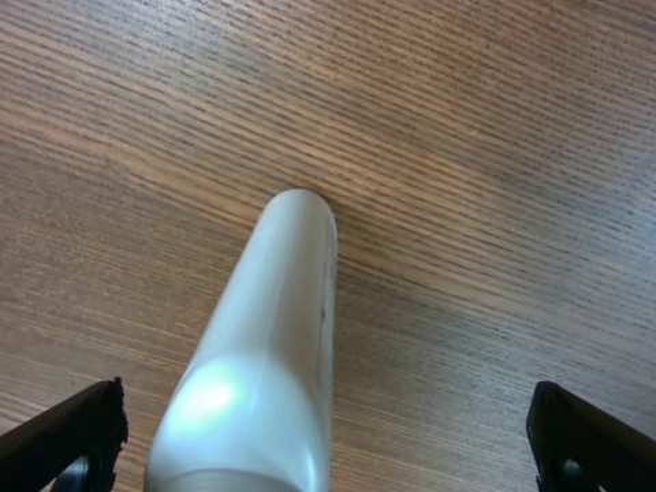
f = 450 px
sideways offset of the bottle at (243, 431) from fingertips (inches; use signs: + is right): -0.5
